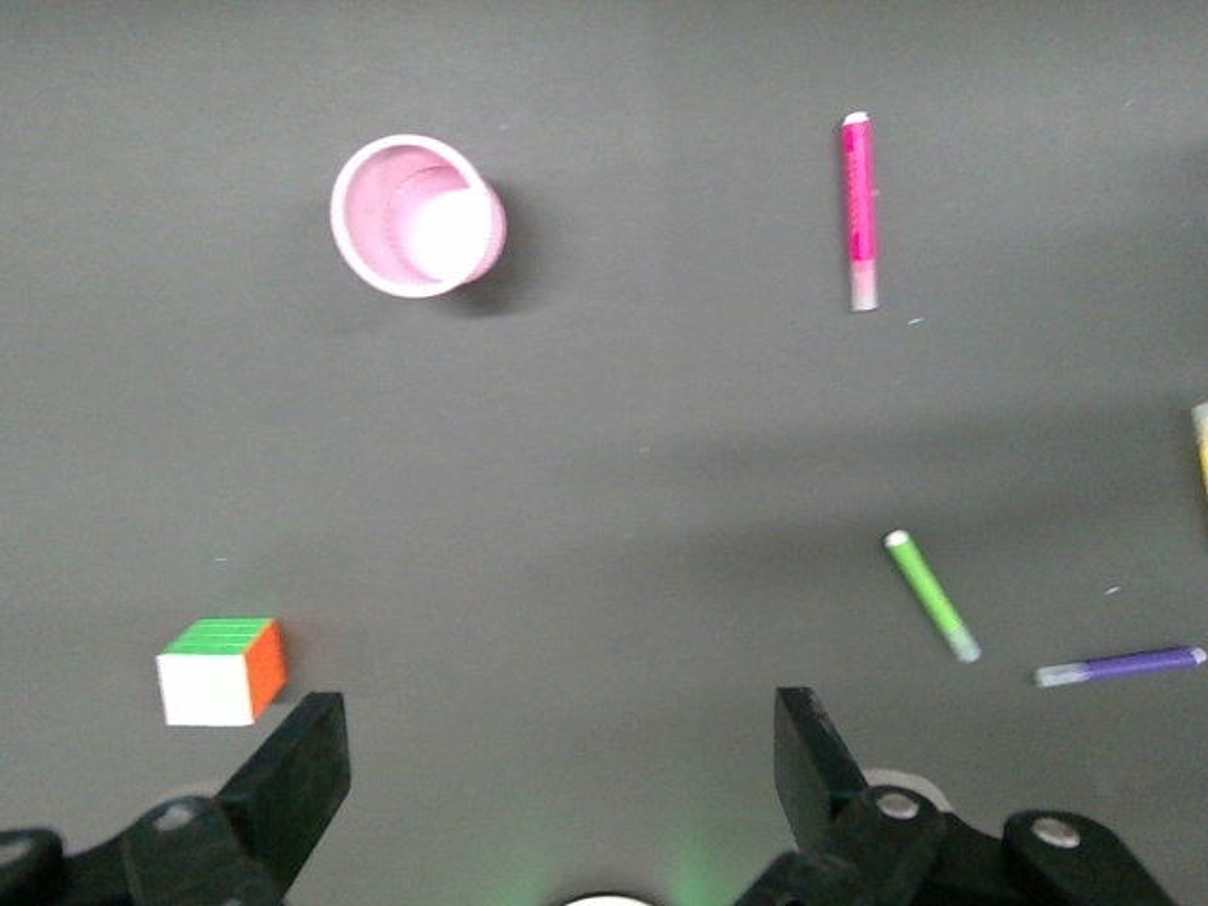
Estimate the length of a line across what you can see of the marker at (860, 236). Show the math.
True size ≈ 13.4 cm
Opposite edges: (855, 112), (864, 310)
Apparent size = √((864 − 855)² + (310 − 112)²) = 198 px
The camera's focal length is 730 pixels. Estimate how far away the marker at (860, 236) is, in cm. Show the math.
Distance = focal length × true size ÷ apparent size = 730 × 13.4 ÷ 198 = 49.4 cm
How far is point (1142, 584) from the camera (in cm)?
59.6
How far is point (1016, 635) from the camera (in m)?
0.61
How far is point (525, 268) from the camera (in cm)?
52.6
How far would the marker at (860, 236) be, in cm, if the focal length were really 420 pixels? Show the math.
Distance = focal length × true size ÷ apparent size = 420 × 13.4 ÷ 198 = 28.4 cm
